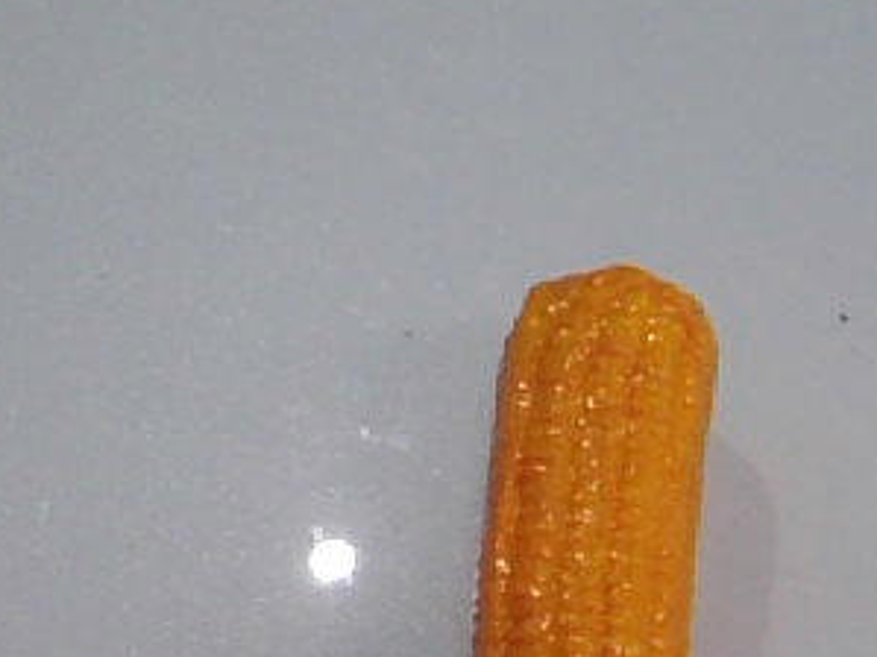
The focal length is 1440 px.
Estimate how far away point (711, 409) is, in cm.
30.4
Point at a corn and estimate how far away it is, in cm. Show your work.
Position in the image: (611, 353)
Endpoints: (478, 582), (691, 602)
Size in pixels = √((691 − 478)² + (602 − 582)²) = 214 px
Real size ≈ 4.1 cm
Depth = focal length × real size / size in pixels = 1440 × 4.1 / 214 = 27.6 cm
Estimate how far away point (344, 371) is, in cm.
35.0
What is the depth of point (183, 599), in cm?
32.0
